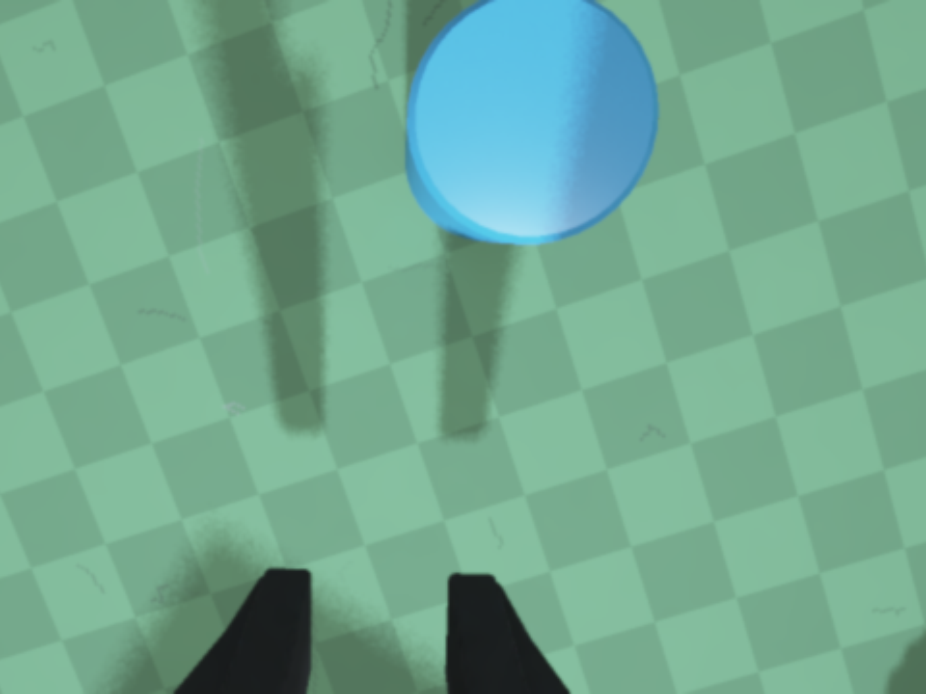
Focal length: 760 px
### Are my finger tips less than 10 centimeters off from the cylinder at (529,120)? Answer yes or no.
yes

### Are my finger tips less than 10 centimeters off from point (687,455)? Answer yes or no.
yes

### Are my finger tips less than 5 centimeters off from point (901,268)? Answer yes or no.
no

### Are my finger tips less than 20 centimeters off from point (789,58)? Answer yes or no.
yes

